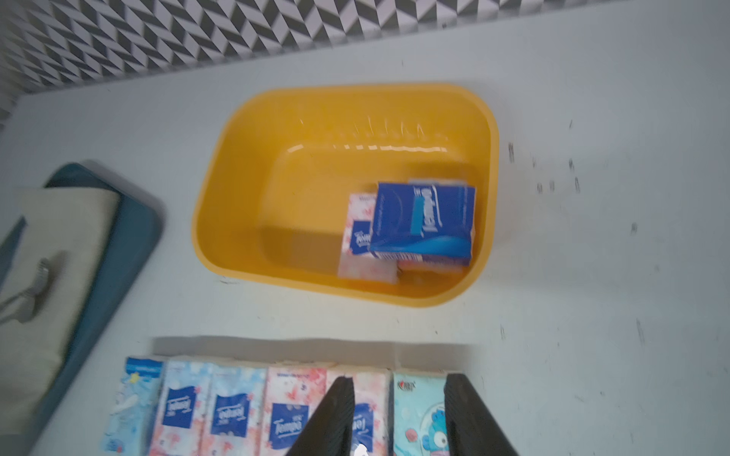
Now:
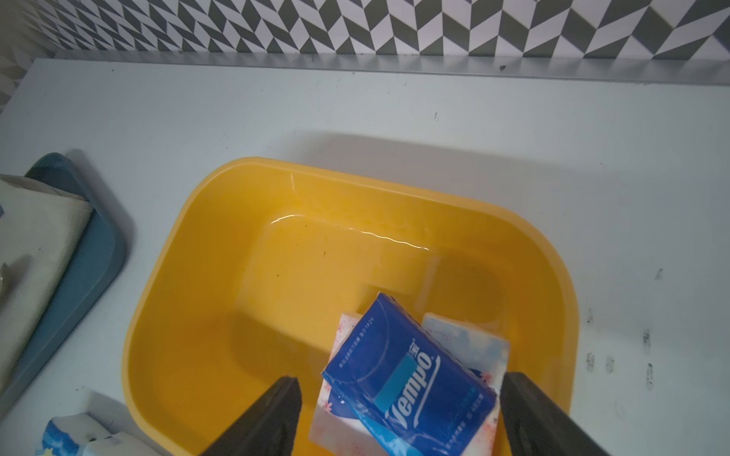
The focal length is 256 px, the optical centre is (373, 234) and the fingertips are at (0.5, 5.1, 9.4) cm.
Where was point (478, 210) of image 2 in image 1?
[439, 85]
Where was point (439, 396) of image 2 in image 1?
[444, 203]
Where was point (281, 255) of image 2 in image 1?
[293, 179]
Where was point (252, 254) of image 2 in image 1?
[269, 185]
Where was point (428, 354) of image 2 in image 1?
[427, 188]
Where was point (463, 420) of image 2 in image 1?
[464, 204]
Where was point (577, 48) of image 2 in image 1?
[493, 3]
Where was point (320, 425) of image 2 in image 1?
[345, 264]
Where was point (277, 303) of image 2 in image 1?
[296, 212]
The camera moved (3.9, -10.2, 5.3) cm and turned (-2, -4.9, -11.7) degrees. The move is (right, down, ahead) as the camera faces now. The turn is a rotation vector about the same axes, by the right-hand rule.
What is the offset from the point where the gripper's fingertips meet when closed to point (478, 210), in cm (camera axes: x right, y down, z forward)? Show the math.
In image 1: (439, 85)
Lens distortion: small, but non-square pixels can throw off triangulation
Depth: about 13.9 cm
Right of the camera = (x - centre x) * depth / focal length = (478 - 373) * 13.9 / 256 = 5.7 cm
Down from the camera = (y - centre y) * depth / focal length = (210 - 234) * 13.9 / 256 = -1.3 cm
Offset = (right, down, depth) - fingertips = (5.7, -1.3, 13.9) - (0.5, 5.1, 9.4) = (5.2, -6.4, 4.5) cm
Between the fingers? no
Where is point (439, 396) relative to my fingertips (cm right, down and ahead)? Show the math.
In image 1: (444, 203)
Lens distortion: small
Without the rotation = (444, 203) rotated by (2, 4.9, 11.7) degrees = (474, 211)
Disparity in y = 211 - 396 = -185 px
Pixels from centre = 211 - 234 = -23 px
Depth = (focal length * move down - pixels from centre * move ahead) / disparity = (256 * (-10.2) - (-23) * 5.3) / (-185) = (-2611.2 - (-121.9)) / (-185) = -2489.3 / (-185) = 13.5 cm
Right of the camera: about 3.4 cm
Down from the camera: about 8.0 cm
Offset = (right, down, depth) - fingertips = (3.4, 8.0, 13.5) - (0.5, 5.1, 9.4) = (2.9, 2.9, 4.1) cm
Between the fingers? no
